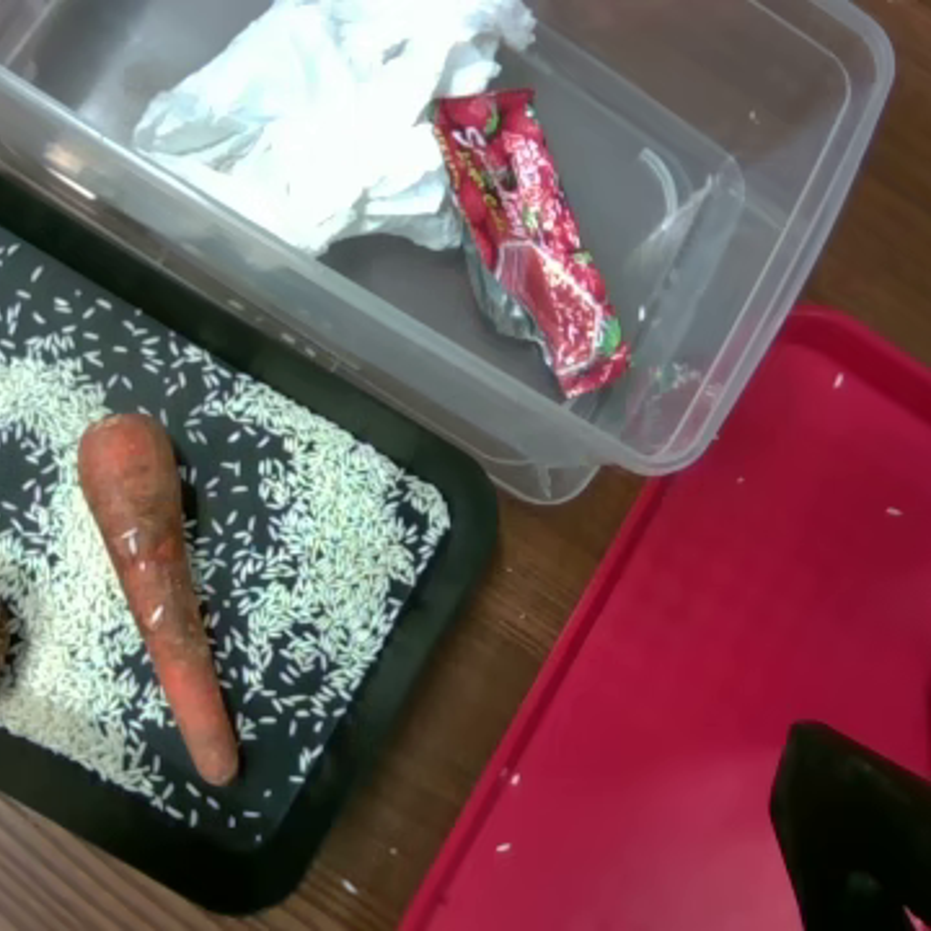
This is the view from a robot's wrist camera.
The horizontal offset in the image from the tool tip to the carrot near (x=128, y=466) is 89 mm to the left.
Looking down the gripper's axis, the fingertips are behind the carrot near (x=128, y=466) by 203 mm.
The lateral correction needed for the red tray near (x=875, y=526) is to the right.
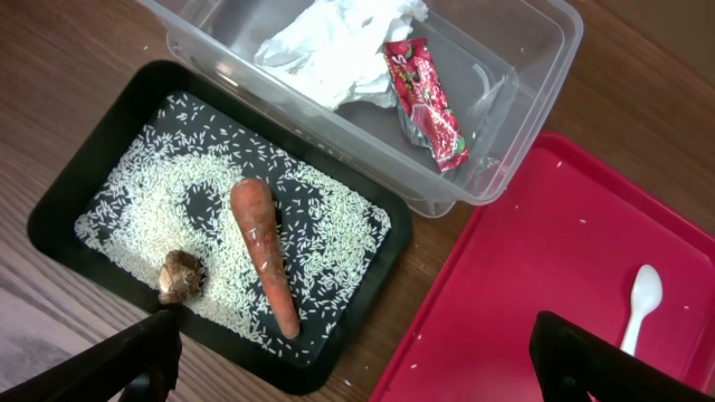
The horizontal offset in the image from the tool tip to the red tray near (x=554, y=247) is 203 mm to the right.
Looking down the gripper's axis, the fingertips are behind the white spoon near (x=646, y=294) by 221 mm.
The lateral correction needed for the white spoon near (x=646, y=294) is to the right.
